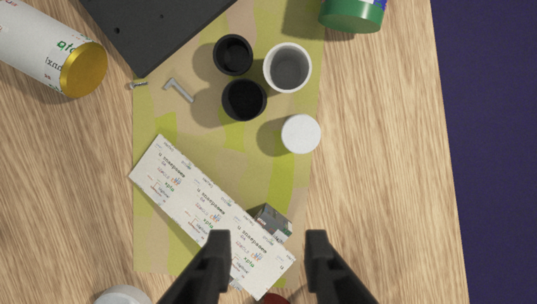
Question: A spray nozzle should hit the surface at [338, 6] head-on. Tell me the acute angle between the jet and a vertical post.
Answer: about 32°

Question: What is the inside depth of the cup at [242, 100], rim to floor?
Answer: about 4.9 centimeters

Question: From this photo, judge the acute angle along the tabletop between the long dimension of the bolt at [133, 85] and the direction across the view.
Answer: about 8°

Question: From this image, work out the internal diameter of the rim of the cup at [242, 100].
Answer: about 4.7 centimeters

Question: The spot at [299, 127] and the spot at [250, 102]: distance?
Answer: about 7.8 centimeters

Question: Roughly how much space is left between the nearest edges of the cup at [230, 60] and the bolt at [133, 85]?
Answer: about 9.9 centimeters

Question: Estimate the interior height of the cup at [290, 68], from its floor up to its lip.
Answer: about 7.3 centimeters

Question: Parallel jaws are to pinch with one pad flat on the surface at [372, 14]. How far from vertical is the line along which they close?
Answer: about 31°

